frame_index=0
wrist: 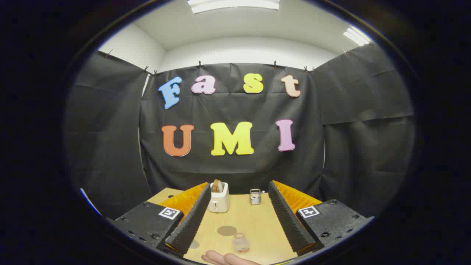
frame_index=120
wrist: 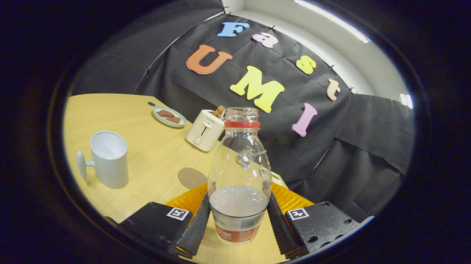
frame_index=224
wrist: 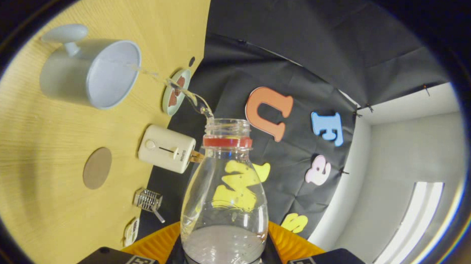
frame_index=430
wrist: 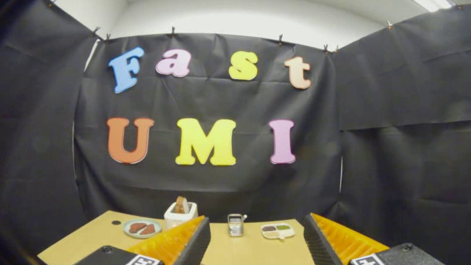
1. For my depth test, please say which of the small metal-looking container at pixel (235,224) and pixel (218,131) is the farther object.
Pixel (218,131).
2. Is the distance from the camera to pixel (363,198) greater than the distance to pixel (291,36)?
No.
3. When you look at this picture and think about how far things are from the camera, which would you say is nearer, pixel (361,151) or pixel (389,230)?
Pixel (389,230).
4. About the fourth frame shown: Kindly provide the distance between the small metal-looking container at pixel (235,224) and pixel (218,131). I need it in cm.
58.5 cm.
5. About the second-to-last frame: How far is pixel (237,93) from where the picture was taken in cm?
87.9 cm.
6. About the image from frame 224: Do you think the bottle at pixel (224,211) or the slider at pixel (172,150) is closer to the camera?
The bottle.
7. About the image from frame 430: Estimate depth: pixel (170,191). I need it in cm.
98.7 cm.
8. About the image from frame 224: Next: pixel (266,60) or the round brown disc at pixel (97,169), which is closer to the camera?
The round brown disc at pixel (97,169).
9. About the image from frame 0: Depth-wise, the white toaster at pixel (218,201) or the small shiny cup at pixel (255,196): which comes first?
The white toaster.
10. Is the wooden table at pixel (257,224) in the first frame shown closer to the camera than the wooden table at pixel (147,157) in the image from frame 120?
No.
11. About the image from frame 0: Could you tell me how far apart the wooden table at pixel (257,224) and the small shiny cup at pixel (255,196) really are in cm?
25.6 cm.
